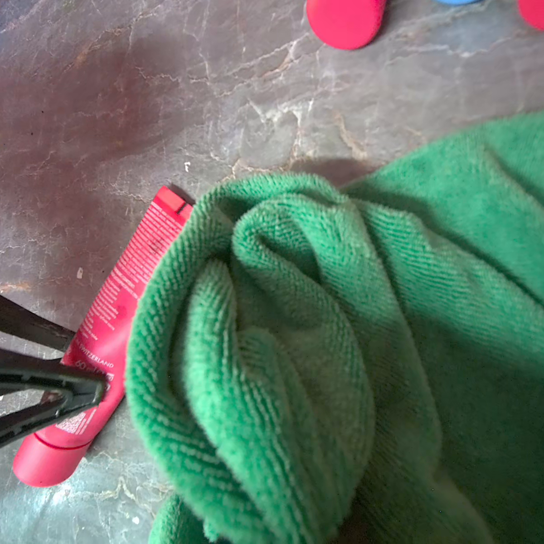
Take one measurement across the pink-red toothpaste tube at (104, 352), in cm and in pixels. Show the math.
Real size ≈ 16.0 cm
Edge pixels: (40, 486), (179, 196)
Apparent size = √((179 − 40)² + (486 − 196)²) = 322 px
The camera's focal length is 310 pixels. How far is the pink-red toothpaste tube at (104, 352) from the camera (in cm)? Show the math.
Depth = focal length × real size ÷ apparent size = 310 × 16.0 ÷ 322 = 15.4 cm
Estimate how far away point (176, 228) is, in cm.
15.0
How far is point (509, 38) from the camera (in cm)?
10.2
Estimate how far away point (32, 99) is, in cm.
26.5
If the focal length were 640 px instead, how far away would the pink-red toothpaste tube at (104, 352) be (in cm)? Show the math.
Depth = focal length × real size ÷ apparent size = 640 × 16.0 ÷ 322 = 31.8 cm
